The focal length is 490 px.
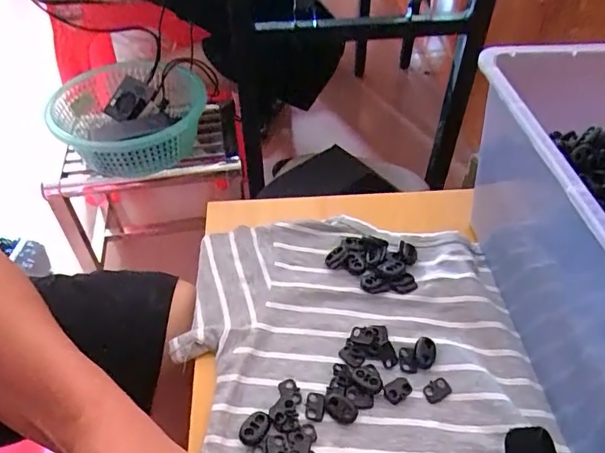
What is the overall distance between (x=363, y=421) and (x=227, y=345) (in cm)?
10.3

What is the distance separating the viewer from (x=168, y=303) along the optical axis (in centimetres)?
38.0

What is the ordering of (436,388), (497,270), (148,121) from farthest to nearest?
(148,121) > (497,270) > (436,388)

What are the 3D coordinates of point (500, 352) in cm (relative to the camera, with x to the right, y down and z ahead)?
(13.8, 8.7, 33.8)

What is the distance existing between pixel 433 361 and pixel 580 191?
0.150 metres

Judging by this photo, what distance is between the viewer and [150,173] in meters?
0.791

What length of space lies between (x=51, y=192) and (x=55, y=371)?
0.570 meters

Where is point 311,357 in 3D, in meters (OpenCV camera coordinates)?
(0.006, 0.092, 0.340)

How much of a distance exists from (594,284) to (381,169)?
1.602ft

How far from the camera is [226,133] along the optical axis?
91.7 cm

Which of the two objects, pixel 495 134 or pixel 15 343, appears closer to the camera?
pixel 15 343

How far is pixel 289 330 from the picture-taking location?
1.162ft

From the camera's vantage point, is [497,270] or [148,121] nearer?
[497,270]

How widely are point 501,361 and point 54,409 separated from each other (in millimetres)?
281

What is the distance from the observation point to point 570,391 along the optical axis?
31.6 cm

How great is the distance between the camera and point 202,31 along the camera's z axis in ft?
3.100

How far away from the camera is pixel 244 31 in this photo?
0.932 meters

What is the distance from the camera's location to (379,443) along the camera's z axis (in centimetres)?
29.9

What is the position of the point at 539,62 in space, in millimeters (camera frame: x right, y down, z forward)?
(168, -116, 348)

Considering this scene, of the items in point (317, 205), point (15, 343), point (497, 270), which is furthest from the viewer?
point (317, 205)

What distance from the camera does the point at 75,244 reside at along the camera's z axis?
0.851 metres

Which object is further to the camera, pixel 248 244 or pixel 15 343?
pixel 248 244

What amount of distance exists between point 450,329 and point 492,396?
5.7 centimetres
